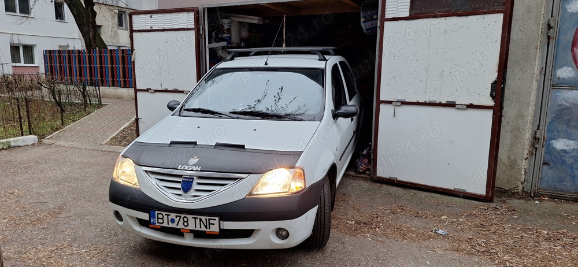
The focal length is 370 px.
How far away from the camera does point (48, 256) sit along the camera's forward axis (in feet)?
10.7

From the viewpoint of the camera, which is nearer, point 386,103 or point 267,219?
point 267,219

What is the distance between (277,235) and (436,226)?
2.12 m

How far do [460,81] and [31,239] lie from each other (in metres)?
5.07

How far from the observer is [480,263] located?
321 centimetres

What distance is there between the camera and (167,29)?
6441mm

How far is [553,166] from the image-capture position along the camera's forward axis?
4.85 m

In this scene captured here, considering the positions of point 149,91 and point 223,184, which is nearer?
point 223,184

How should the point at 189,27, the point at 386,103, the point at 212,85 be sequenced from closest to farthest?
the point at 212,85, the point at 386,103, the point at 189,27

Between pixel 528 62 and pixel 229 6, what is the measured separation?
4.66 metres

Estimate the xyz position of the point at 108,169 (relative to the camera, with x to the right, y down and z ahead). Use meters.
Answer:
(-2.91, 0.57, 6.01)

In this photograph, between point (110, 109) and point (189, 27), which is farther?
point (110, 109)

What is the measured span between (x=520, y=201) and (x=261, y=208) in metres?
3.89

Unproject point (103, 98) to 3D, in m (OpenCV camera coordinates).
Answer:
(-7.03, -1.32, 14.12)

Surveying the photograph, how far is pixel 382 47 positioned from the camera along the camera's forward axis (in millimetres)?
5203

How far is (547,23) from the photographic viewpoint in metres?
4.63

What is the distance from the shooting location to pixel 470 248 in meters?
3.51

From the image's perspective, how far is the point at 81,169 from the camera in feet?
19.7

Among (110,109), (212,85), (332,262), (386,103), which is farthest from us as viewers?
(110,109)

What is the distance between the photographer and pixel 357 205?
4.59 metres

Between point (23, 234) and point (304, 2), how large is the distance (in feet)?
17.0

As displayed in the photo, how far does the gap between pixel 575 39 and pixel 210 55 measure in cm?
536

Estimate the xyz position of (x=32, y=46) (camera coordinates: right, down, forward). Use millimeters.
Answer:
(-15133, -5124, 21984)
